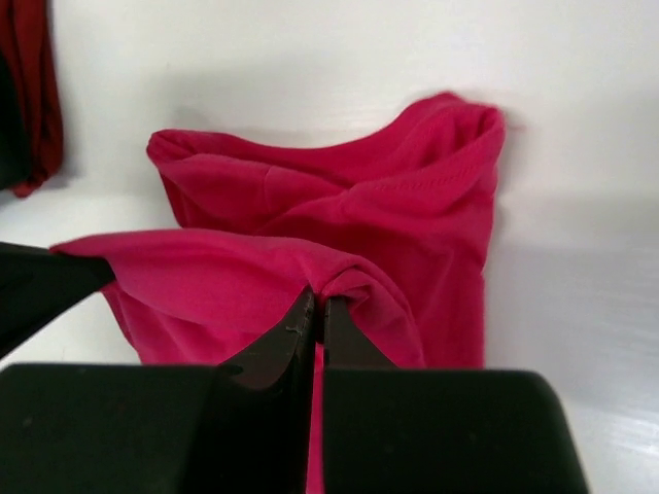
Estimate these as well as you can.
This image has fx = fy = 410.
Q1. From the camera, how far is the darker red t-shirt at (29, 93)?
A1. about 30.7 centimetres

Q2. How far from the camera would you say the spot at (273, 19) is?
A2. about 23.8 centimetres

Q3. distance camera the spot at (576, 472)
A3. about 2.9 centimetres

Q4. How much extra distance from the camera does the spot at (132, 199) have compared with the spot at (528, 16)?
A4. about 11.6 centimetres

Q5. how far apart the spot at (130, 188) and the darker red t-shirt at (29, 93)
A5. about 11.0 centimetres

